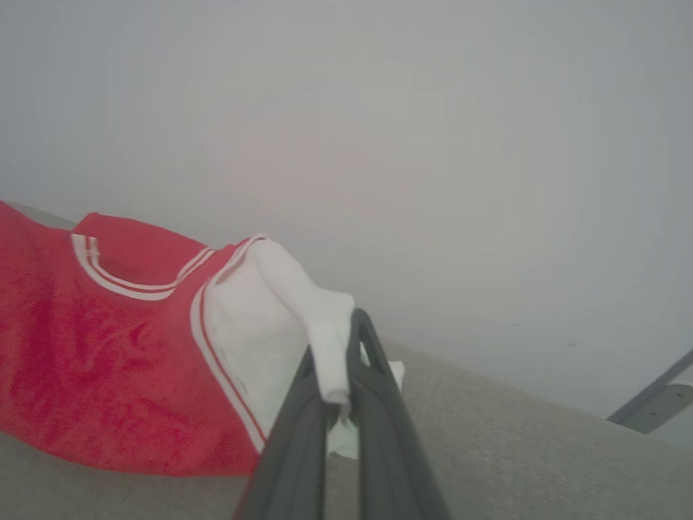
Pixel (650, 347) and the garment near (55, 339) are 570mm apart.
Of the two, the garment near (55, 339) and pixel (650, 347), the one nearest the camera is the garment near (55, 339).
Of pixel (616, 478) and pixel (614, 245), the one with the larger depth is pixel (614, 245).
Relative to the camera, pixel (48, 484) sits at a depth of 208mm.
